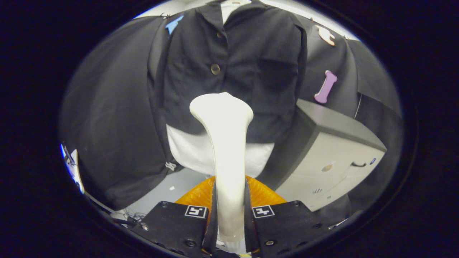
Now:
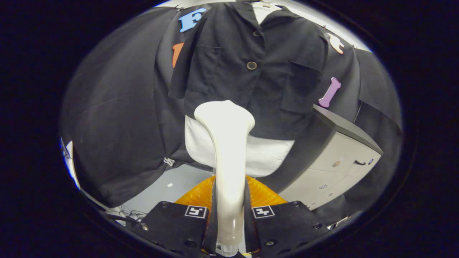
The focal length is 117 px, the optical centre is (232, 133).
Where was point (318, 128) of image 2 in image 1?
[301, 128]
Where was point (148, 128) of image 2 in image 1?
[147, 135]
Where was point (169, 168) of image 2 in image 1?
[171, 172]
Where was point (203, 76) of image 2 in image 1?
[174, 87]
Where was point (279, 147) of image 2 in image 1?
[257, 151]
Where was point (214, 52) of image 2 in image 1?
[181, 61]
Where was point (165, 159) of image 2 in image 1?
[167, 164]
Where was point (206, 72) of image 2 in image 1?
[176, 82]
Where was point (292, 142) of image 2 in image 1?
[271, 145]
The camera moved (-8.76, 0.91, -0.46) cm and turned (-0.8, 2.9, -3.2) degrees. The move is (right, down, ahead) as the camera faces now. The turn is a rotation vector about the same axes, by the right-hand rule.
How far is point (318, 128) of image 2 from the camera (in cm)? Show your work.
In image 1: (301, 128)
Lens distortion: too large to triangulate
Estimated depth ≈ 26.4 cm
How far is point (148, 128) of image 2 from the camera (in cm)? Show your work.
In image 1: (147, 135)
Lens distortion: too large to triangulate
Estimated depth ≈ 88.1 cm
